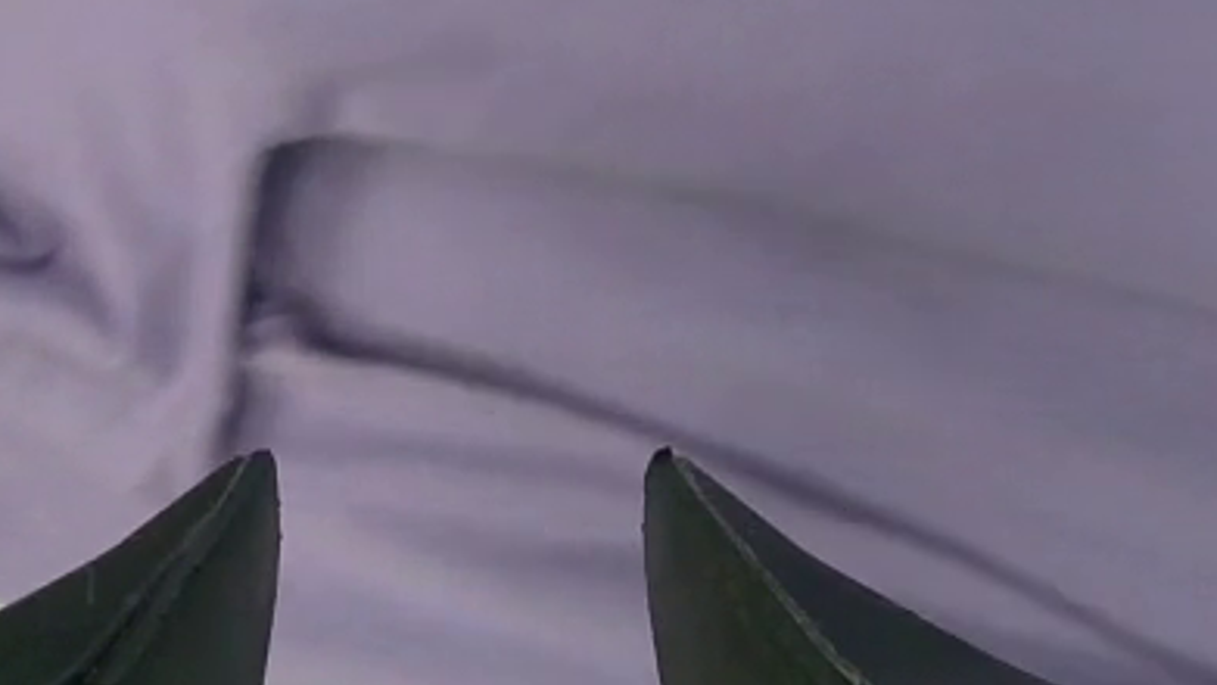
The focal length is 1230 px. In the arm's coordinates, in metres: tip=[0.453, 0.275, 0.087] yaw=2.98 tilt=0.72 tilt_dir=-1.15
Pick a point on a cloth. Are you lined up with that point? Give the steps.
Cloth: pixel (468, 32)
Where the gripper would land if lowered vertically: (641, 329)
Offset right in the picture ≈ -0.032 m
Offset up in the picture ≈ 0.048 m
Picture right, in the arm's axes = (cos(yaw), sin(yaw)) = (cos(2.98), sin(2.98)) = (-0.987, 0.161)
Picture up, in the arm's axes = (-sin(yaw), cos(yaw)) = (-0.161, -0.987)
Move = offset right × picture right + offset up × picture up = -0.032 × (-0.987, 0.161) + 0.048 × (-0.161, -0.987) = (0.024, -0.053) m
New position = tip + move = (0.453, 0.275) + (0.024, -0.053) = (0.477, 0.222) m
Length of the move = √(0.024² + (-0.053)²) = 0.058 m
Lined up (within 0.02 m)? 0.058 ≥ 0.02, so no
